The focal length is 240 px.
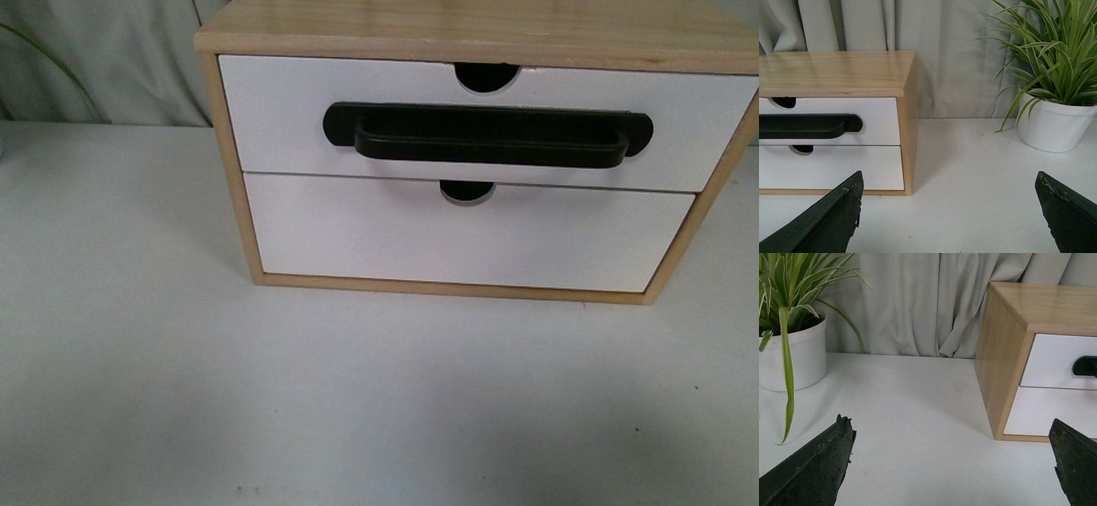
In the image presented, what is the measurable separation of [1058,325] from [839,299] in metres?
0.494

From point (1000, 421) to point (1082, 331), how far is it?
0.177 metres

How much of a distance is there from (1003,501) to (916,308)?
0.450m

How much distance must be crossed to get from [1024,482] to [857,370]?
1.421 ft

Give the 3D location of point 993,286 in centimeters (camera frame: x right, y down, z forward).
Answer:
(13.3, -19.0, 49.0)

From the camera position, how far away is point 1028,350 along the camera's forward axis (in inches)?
12.57

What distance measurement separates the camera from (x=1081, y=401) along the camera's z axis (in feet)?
1.196

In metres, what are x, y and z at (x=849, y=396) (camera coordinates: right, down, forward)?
(-0.166, 0.037, 0.502)

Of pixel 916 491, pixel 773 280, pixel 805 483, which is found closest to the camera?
pixel 805 483

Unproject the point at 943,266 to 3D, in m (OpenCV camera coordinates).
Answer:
(0.032, -0.237, 0.501)

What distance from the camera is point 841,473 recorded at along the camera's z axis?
0.292ft

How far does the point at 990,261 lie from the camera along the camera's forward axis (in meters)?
0.492

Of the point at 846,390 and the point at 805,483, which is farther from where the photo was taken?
the point at 846,390

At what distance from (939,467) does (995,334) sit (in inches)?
10.31

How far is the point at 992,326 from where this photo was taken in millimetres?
477

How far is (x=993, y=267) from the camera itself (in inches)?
19.64

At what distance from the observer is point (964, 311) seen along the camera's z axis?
0.555 meters

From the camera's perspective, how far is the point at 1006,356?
0.379 metres

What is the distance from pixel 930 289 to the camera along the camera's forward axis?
54.1 centimetres

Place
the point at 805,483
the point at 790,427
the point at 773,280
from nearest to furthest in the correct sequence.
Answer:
the point at 805,483 < the point at 773,280 < the point at 790,427

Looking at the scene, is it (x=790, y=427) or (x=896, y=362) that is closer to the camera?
(x=790, y=427)

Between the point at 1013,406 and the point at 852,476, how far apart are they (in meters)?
0.265

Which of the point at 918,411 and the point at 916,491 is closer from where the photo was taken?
the point at 916,491
